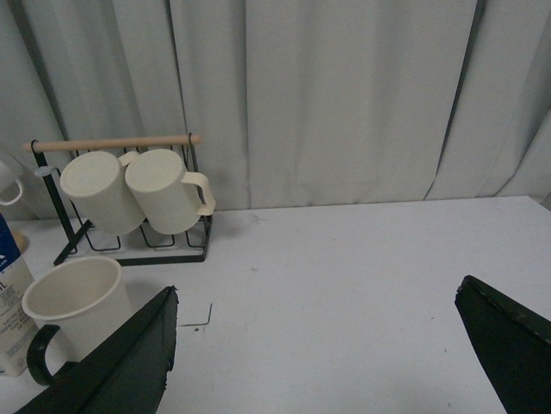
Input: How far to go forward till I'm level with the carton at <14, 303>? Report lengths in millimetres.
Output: roughly 173 millimetres
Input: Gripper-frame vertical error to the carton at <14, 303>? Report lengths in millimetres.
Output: down 182 millimetres
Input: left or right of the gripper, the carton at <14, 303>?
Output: left
